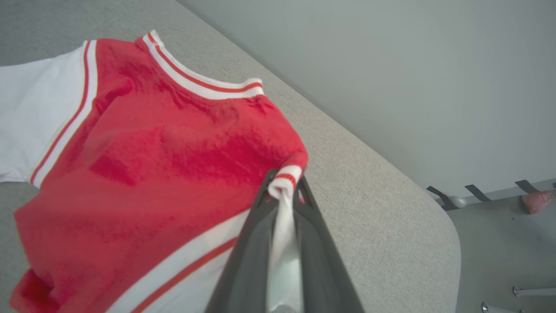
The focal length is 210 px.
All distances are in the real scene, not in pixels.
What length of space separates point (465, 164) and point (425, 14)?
355 mm

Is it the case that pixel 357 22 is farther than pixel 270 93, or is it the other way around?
pixel 357 22

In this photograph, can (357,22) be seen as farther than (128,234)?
Yes

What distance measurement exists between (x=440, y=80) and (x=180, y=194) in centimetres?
46.5

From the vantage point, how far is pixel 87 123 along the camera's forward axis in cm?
18.9

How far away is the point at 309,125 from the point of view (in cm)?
31.1

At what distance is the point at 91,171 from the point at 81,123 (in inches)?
2.22

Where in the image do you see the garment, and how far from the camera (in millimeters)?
(173, 165), 175 millimeters

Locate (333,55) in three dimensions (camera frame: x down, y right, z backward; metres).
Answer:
(-0.211, 0.120, -0.450)

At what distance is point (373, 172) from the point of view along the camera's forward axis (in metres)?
0.32

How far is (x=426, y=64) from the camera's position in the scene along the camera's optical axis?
378mm

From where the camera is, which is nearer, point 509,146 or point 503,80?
point 503,80

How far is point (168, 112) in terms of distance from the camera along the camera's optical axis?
7.99 inches

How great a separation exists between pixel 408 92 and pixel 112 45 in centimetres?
49.3

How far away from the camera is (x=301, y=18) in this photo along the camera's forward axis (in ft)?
1.37

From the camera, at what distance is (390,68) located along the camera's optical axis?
0.42 meters

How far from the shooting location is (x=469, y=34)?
0.31 meters

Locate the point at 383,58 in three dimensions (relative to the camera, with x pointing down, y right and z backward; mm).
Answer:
(-190, 209, -411)
